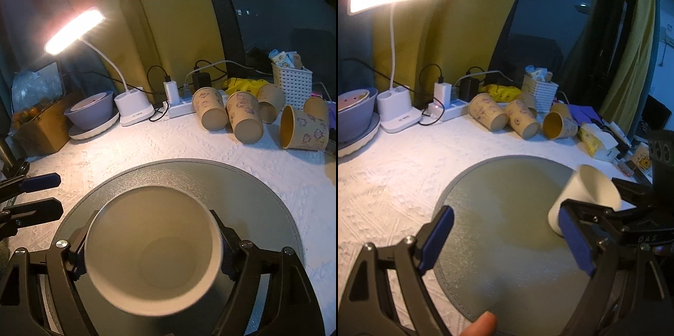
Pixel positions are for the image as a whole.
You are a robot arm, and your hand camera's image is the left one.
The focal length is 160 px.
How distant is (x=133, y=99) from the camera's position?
410mm

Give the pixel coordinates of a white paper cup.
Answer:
(153, 248)

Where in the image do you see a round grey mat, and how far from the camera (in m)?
[247, 186], 0.183 m

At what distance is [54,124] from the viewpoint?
1.218ft

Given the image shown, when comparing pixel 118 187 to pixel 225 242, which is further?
pixel 118 187

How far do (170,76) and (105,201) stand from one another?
0.362m

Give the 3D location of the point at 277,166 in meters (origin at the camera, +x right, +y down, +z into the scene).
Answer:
(0.163, -0.002, 0.194)

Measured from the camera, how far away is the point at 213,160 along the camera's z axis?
234 millimetres

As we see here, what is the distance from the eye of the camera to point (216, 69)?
0.362 meters

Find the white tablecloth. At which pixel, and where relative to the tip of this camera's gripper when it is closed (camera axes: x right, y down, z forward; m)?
(130, 152), offset (-0.063, -0.067, 0.178)

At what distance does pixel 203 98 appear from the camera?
292 millimetres

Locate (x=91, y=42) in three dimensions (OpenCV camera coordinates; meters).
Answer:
(-0.201, -0.348, 0.298)

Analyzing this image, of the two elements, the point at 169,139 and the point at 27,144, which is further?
the point at 27,144

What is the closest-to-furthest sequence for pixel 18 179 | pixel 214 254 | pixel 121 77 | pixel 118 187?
pixel 214 254, pixel 18 179, pixel 118 187, pixel 121 77

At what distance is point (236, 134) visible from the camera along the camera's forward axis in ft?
0.792

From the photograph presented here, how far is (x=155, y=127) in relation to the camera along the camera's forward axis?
369 millimetres

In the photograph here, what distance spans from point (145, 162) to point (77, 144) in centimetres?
26.0

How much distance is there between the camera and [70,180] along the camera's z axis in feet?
0.908

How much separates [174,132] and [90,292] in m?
0.313

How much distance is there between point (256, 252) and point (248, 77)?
1.555 feet
